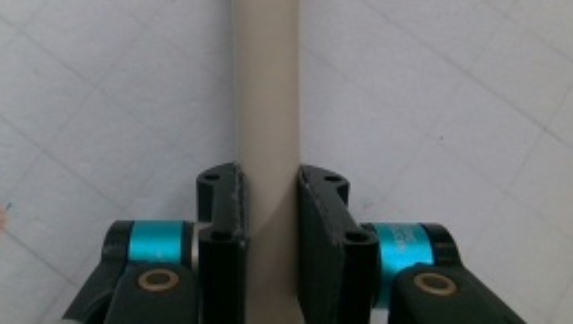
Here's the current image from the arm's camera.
From the viewpoint of this photo, the point at (547, 289) is 12.2 centimeters away.
The range from the camera to the point at (296, 109) is 9.8 centimeters.
The photo places the wooden spoon handle near (263, 51) at a depth of 9.4 centimeters.
